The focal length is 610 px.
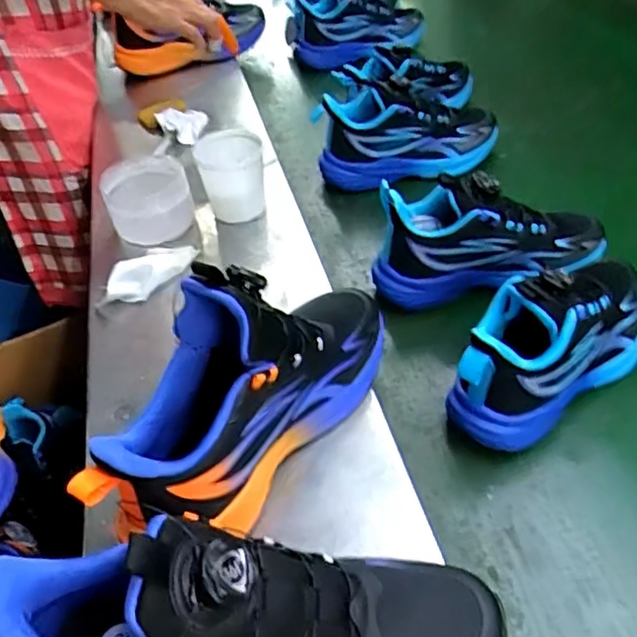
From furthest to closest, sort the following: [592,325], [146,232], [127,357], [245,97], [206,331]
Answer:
[245,97]
[146,232]
[127,357]
[592,325]
[206,331]

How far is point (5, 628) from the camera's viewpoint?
28.7cm

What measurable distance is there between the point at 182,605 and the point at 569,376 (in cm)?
32.7

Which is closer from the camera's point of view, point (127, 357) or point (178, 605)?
point (178, 605)

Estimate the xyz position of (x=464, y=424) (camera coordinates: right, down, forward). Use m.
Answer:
(0.111, 0.081, 0.462)

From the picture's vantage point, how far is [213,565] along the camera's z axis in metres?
0.256

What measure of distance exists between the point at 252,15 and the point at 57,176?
43.1 centimetres

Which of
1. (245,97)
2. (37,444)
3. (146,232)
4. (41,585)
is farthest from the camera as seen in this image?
(245,97)

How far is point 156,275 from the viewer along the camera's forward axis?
2.031 feet

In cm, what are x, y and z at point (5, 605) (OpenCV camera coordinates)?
(-14.9, 13.7, 29.1)

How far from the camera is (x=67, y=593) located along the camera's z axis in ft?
1.071

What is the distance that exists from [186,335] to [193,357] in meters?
0.018

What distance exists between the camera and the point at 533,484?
452 millimetres

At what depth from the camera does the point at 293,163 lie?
823 mm

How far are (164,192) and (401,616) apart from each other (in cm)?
48.8

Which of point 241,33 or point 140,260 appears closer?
point 140,260

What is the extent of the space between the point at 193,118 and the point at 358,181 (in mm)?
269

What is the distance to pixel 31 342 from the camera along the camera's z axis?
84.3cm

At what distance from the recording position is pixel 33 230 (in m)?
0.901

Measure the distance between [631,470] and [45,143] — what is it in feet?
2.575

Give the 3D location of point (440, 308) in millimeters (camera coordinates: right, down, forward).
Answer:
(119, -10, 595)

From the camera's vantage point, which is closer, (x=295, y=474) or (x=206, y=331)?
(x=206, y=331)

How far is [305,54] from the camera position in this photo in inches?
40.85
